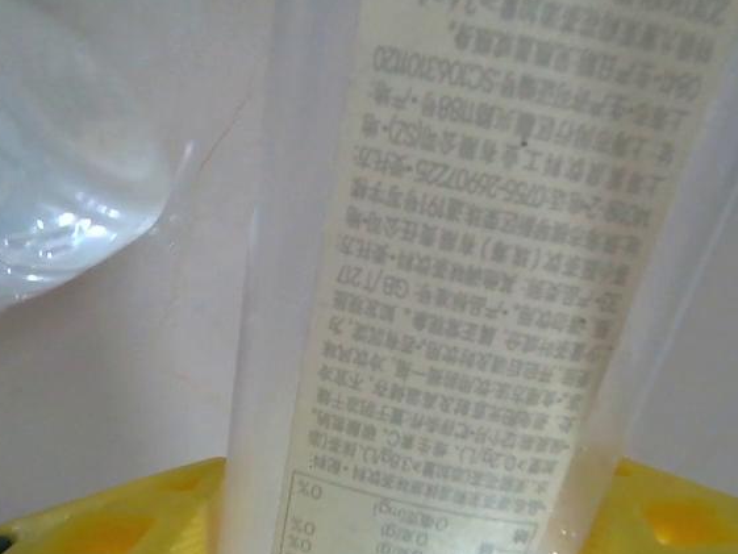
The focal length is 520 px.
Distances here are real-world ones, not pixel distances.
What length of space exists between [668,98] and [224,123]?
131mm

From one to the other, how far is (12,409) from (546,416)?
178 mm

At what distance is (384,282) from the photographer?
5.4cm

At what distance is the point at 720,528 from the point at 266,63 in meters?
0.15

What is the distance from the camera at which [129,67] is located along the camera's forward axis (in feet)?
0.49

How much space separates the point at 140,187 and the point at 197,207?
4.7cm

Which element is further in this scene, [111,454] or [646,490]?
[111,454]

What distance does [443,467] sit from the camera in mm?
61

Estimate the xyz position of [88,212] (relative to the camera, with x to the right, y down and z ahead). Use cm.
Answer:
(-5.8, -1.3, 10.8)

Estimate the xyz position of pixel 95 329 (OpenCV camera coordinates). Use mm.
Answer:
(-87, 17, 164)

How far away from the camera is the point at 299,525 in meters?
0.07

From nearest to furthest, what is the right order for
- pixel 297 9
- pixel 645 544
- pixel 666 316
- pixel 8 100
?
pixel 645 544 → pixel 8 100 → pixel 297 9 → pixel 666 316

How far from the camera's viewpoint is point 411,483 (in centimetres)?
6.2

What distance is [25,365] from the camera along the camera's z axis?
0.545 ft

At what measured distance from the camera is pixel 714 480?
0.18 m

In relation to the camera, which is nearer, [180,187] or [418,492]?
[418,492]

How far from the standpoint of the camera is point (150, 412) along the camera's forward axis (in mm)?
171
